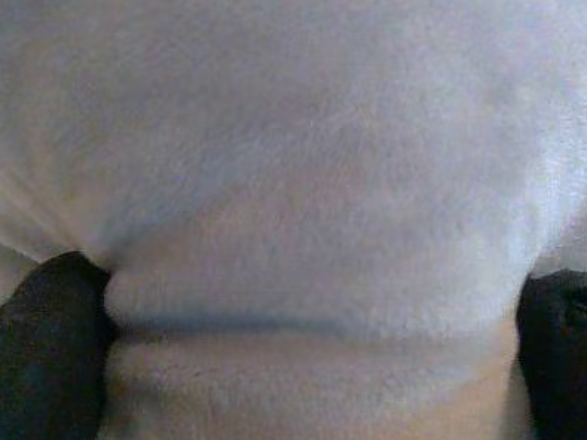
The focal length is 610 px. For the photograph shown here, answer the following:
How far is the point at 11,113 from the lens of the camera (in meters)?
0.077

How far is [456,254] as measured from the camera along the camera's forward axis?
0.234ft

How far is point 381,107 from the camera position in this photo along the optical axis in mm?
70

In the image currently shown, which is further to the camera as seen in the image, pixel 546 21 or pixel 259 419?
pixel 546 21

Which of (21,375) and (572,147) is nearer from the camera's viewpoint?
(21,375)

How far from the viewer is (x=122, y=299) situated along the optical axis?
0.075 meters

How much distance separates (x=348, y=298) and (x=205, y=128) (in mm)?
25

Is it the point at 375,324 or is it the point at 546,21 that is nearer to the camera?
the point at 375,324

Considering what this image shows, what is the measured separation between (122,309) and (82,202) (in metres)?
0.014

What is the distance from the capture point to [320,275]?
0.068 metres

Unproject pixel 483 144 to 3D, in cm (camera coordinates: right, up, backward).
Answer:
(2.3, 0.9, -7.5)

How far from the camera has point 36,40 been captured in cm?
7.4

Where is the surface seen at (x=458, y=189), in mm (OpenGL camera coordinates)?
(19, 3, -72)

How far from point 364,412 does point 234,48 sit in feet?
0.144

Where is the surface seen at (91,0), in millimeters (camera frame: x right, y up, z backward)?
(-24, 26, -72)

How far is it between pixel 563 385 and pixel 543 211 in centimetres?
2.3

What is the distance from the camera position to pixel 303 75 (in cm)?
7.0

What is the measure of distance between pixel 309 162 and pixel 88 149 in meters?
0.027

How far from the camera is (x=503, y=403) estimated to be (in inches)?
3.16

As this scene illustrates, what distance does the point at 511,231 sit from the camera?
0.251 ft

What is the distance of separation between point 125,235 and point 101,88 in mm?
18
